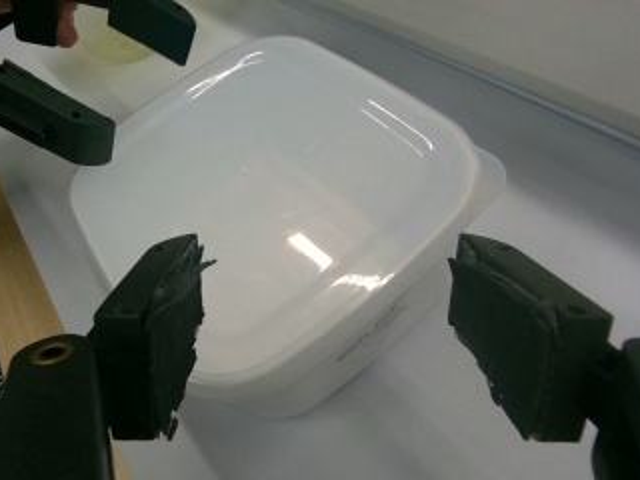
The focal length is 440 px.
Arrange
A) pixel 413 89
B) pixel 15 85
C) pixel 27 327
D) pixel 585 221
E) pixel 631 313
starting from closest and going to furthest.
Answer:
pixel 15 85 < pixel 631 313 < pixel 585 221 < pixel 27 327 < pixel 413 89

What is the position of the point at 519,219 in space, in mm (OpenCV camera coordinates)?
(83, -9, 189)

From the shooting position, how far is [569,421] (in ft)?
0.242

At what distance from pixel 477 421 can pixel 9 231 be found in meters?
0.264

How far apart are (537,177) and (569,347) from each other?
0.147 metres

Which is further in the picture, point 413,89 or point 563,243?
point 413,89

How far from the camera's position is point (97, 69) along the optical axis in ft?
1.032

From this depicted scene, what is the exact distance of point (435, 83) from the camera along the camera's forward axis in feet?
0.786

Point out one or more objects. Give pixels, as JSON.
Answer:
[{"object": "container", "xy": [287, 201]}]

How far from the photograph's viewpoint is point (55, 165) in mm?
265

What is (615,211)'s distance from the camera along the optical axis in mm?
183

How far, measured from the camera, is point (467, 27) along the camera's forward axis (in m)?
0.236

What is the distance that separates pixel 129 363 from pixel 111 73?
30.7 cm

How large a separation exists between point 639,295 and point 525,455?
72 mm

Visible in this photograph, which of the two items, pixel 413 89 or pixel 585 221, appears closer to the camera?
pixel 585 221

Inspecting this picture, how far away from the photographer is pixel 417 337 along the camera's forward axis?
0.562 ft

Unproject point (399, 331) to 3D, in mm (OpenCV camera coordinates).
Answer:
(31, 36, 174)

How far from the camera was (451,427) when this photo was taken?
0.154 meters
